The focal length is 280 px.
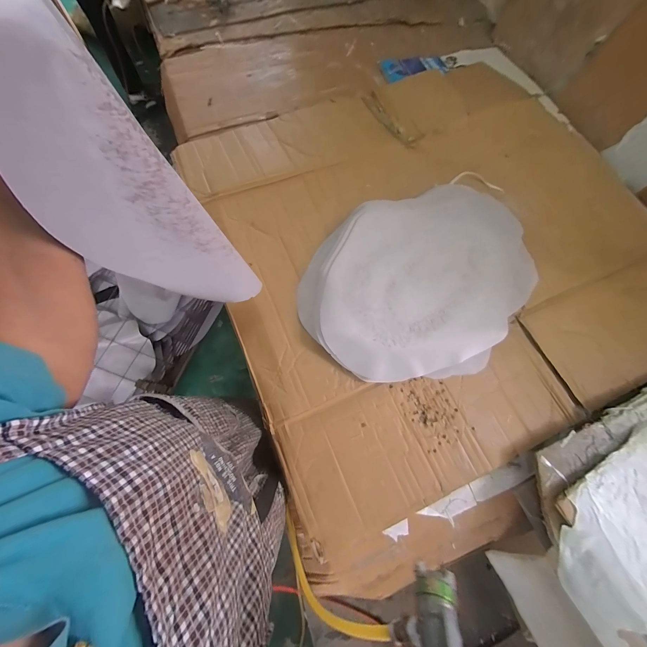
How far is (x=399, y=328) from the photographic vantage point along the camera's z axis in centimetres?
56.2

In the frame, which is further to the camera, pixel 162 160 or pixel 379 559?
pixel 379 559

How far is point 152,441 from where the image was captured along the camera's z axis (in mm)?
242

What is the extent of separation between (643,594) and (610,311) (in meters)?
0.51

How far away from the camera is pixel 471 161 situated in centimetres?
78.0

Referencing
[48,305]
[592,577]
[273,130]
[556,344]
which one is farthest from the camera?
[273,130]

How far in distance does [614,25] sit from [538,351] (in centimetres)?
93.9

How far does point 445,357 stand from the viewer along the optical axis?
562 millimetres

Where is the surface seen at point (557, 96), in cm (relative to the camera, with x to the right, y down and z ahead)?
(75.8, -73.5, 89.6)

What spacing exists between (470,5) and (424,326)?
1.39 metres

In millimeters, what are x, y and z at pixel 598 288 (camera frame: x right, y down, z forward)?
(637, -80, 642)

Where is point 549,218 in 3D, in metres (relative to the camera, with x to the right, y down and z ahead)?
(0.598, -0.279, 0.734)

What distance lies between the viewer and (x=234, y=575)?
0.25 meters

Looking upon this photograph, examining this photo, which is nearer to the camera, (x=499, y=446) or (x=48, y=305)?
(x=48, y=305)

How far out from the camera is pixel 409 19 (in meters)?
1.02

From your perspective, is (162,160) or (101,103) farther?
(162,160)

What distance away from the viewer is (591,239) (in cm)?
69.8

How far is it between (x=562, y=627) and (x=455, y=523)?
21.3cm

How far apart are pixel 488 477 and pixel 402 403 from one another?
0.21m

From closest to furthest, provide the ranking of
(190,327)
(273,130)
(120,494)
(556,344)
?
(120,494) → (556,344) → (273,130) → (190,327)

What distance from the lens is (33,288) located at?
0.24m

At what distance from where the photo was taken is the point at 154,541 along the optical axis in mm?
194

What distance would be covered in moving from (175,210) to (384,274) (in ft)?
1.38
